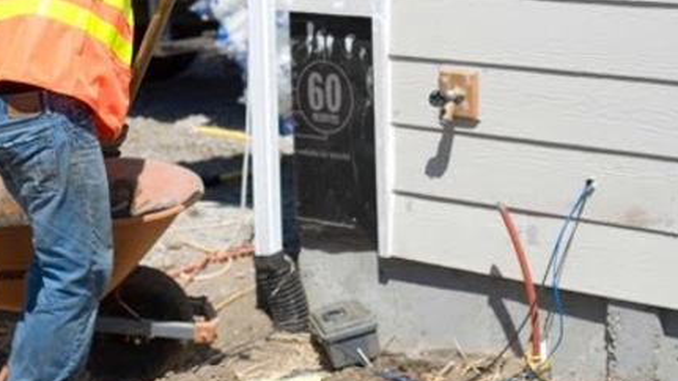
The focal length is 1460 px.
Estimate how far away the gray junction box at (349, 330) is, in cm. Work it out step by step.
Edge pixels: (339, 301), (351, 366)
Actual size ≈ 24.3 cm
Apparent size = sqrt((351 - 339)^2 + (366 - 301)^2) = 66 px
Distance from the camera = focal length * actual size / apparent size = 1460 * 24.3 / 66 = 537.5 cm
